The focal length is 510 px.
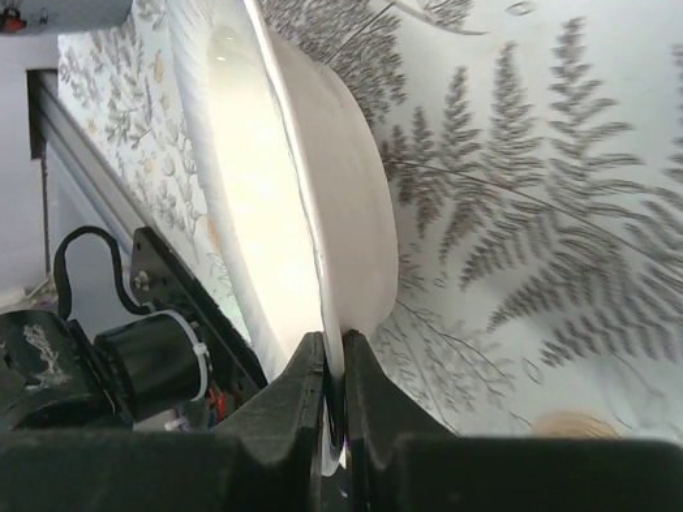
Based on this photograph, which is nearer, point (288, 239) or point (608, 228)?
point (608, 228)

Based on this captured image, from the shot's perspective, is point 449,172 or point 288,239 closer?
point 449,172

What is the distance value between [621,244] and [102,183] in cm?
39.4

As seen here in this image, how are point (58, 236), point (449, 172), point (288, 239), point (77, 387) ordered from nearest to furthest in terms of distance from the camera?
point (449, 172) < point (288, 239) < point (77, 387) < point (58, 236)

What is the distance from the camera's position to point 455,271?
190mm

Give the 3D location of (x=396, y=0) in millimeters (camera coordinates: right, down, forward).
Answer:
(19, -90, 183)

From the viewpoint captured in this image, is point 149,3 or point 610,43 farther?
point 149,3

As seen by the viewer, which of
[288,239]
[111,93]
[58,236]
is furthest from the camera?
[58,236]

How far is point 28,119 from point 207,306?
0.312 metres

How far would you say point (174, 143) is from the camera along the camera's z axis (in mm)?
319

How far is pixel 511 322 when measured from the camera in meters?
0.178

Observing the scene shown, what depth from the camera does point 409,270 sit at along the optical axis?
0.676ft

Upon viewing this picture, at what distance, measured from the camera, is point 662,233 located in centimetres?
13.9

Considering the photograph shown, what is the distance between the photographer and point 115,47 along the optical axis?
0.348 metres

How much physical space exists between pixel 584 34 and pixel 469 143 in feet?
0.151

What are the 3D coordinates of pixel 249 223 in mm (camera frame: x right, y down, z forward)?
(-40, -14, 227)

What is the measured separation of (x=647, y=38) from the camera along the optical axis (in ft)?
0.434

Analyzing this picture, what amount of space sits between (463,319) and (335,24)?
12.6 cm

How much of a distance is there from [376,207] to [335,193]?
0.89 inches

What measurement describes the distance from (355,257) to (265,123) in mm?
93

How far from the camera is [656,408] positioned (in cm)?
14.9

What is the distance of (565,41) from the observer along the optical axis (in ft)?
0.480

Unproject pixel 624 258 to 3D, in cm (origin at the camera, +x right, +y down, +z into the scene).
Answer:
(8.2, 0.1, 14.7)
